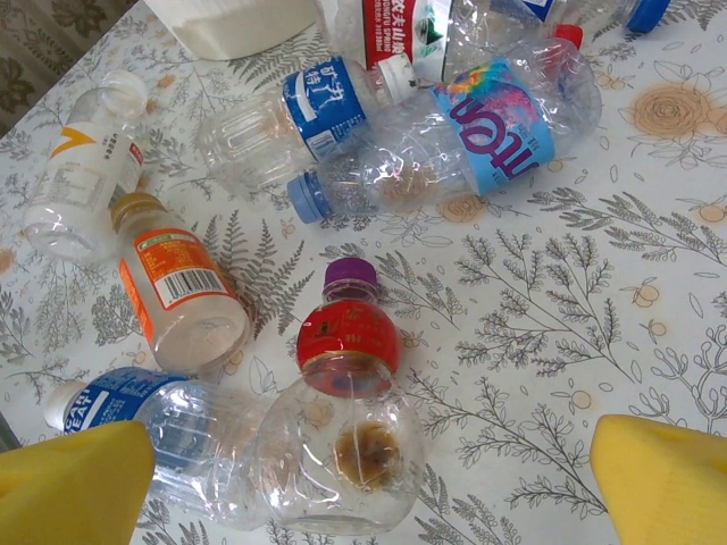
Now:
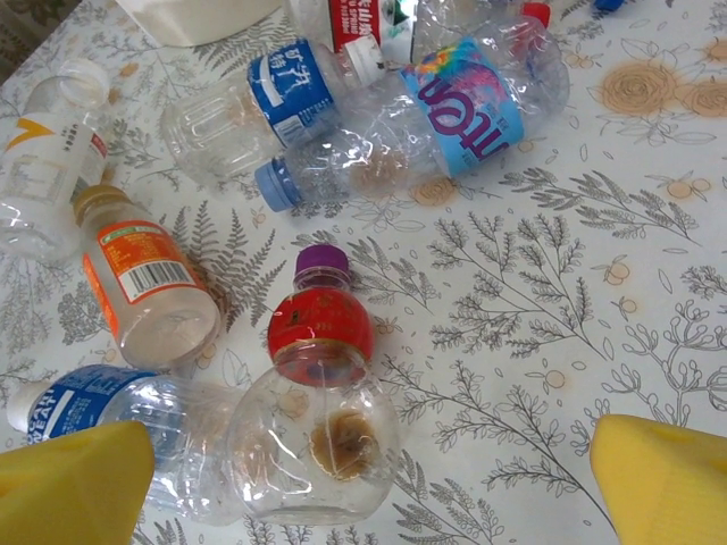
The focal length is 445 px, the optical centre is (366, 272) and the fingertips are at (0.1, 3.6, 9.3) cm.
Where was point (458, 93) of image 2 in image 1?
[490, 113]
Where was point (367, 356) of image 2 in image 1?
[394, 369]
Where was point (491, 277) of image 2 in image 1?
[518, 295]
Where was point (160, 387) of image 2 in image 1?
[191, 392]
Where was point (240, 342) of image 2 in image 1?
[267, 350]
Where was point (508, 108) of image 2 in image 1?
[539, 128]
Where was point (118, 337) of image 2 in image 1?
[153, 341]
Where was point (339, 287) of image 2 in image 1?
[366, 300]
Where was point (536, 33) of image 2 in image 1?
[569, 55]
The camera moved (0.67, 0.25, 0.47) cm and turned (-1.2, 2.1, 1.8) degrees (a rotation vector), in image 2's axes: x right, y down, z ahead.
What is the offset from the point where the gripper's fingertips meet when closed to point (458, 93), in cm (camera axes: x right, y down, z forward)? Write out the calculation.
Match in image 1: (490, 113)
Lens distortion: small
With the camera's turn undone = (490, 113) rotated by (1.2, -2.1, -1.8) degrees = (468, 100)
Disparity in x = 468 − 458 = 10 px
Pixels from centre = 468 − 366 = 102 px
Depth = (focal length × move right − pixels from centre × move ahead) / disparity = (445 × 0.67 − 102 × 0.47) / 10 = (298.15 − 47.94) / 10 = 250.21 / 10 = 25.0 cm
Right of the camera = (x − centre x) × depth / focal length = (458 − 366) × 25.0 / 445 = 5.2 cm
Down from the camera = (y − centre y) × depth / focal length = (93 − 272) × 25.0 / 445 = -10.1 cm
From the fingertips = (right, down, depth) − fingertips = (5.2, -10.1, 25.0) − (0.1, 3.6, 9.3) = (5.1, -13.7, 15.7) cm
Between the fingers? no
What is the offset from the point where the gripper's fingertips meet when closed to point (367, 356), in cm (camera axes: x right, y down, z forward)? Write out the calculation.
Match in image 1: (394, 369)
Lens distortion: small
With the camera's turn undone = (394, 369) rotated by (1.2, -2.1, -1.8) degrees = (380, 358)
Disparity in x = 380 − 367 = 13 px
Pixels from centre = 380 − 366 = 14 px
Depth = (focal length × move right − pixels from centre × move ahead) / disparity = (445 × 0.67 − 14 × 0.47) / 13 = (298.15 − 6.58) / 13 = 291.57 / 13 = 22.4 cm
Right of the camera = (x − centre x) × depth / focal length = (367 − 366) × 22.4 / 445 = 0.1 cm
Down from the camera = (y − centre y) × depth / focal length = (356 − 272) × 22.4 / 445 = 4.2 cm
From the fingertips = (right, down, depth) − fingertips = (0.1, 4.2, 22.4) − (0.1, 3.6, 9.3) = (0.0, 0.6, 13.1) cm
Between the fingers? no
